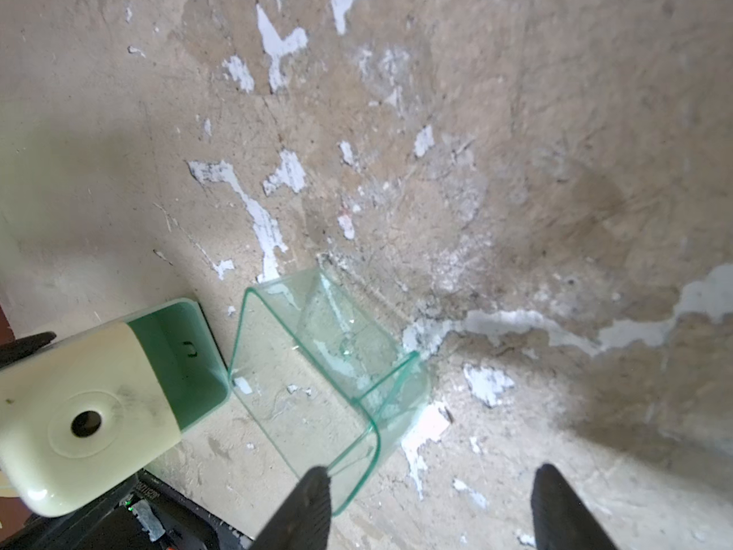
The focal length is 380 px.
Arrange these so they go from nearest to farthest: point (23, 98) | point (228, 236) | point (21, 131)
1. point (228, 236)
2. point (23, 98)
3. point (21, 131)

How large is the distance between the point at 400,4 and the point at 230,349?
16.6 centimetres

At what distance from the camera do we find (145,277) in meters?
0.239

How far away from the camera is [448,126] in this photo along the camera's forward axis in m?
0.095

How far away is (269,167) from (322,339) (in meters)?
0.063

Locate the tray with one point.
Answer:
[324, 378]

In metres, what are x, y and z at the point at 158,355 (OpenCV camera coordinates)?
(-0.089, 0.033, 0.185)

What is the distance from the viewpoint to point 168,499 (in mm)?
352

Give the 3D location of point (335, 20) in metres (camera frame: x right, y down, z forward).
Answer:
(-0.008, -0.065, 0.107)

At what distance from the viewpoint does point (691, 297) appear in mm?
72

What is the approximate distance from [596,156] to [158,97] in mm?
170

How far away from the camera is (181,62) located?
155mm

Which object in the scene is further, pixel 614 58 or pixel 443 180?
pixel 443 180

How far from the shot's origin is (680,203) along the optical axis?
0.068 metres

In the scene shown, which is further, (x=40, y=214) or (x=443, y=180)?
(x=40, y=214)

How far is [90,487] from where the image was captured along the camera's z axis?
16.1 centimetres

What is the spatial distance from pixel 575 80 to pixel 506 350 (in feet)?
0.218

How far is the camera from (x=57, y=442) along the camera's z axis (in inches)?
6.12
